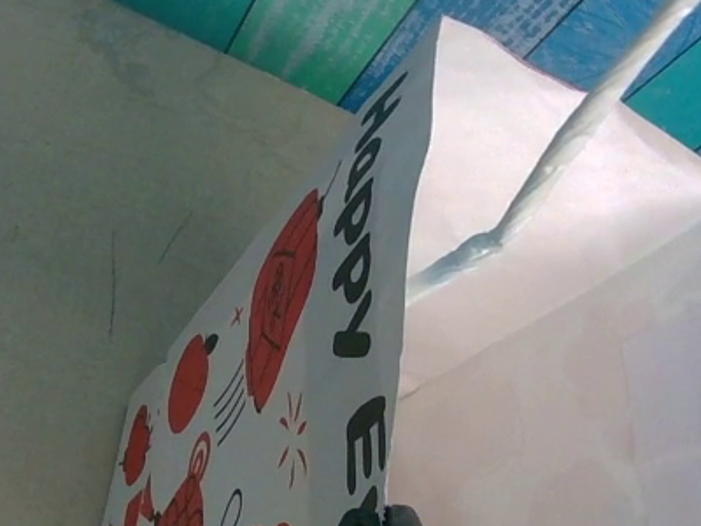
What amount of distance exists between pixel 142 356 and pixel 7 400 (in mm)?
67

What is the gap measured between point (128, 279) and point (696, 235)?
0.285 meters

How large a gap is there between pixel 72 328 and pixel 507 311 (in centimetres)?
22.8

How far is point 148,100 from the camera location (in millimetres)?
438

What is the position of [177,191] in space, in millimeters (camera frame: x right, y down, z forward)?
(-103, -42, 418)

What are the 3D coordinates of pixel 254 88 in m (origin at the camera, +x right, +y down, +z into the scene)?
(-0.067, -0.122, 0.493)

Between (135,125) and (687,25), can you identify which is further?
(687,25)

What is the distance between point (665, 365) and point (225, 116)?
34.7 cm

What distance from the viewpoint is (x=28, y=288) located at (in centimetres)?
34.4

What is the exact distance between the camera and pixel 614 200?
0.181 metres

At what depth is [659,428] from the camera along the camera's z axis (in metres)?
0.193

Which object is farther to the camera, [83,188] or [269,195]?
[269,195]

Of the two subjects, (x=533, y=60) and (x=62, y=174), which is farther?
(x=533, y=60)

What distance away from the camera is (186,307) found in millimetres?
383

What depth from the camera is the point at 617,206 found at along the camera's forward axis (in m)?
0.183

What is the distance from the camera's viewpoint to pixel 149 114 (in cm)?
43.4

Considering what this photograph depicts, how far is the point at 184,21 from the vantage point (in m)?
0.496
